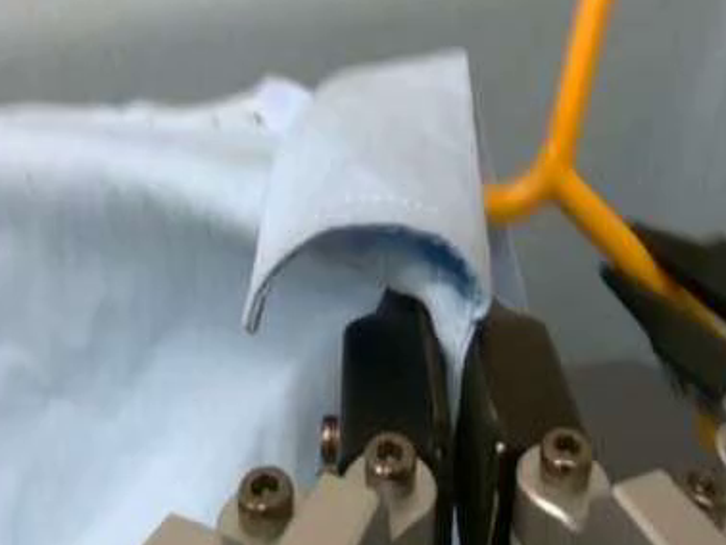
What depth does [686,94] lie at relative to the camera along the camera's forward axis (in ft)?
1.981

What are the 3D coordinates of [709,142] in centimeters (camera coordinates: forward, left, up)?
(60.5, -33.9, 9.4)

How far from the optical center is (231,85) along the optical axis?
0.542 metres

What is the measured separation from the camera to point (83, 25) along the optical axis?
1.670ft

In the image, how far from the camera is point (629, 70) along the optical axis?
596 millimetres

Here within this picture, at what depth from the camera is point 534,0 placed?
564mm

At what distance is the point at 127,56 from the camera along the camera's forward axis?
0.519 m

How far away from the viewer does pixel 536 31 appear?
1.873 ft

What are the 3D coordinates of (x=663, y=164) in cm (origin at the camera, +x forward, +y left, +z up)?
(63.3, -30.7, 8.2)

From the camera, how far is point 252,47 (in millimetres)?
537
